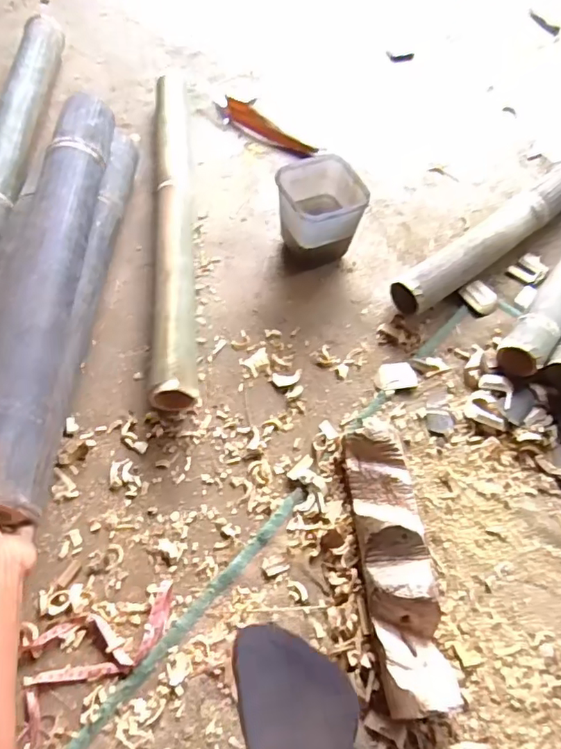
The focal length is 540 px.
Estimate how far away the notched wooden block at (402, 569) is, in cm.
62.1
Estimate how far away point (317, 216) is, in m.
0.771
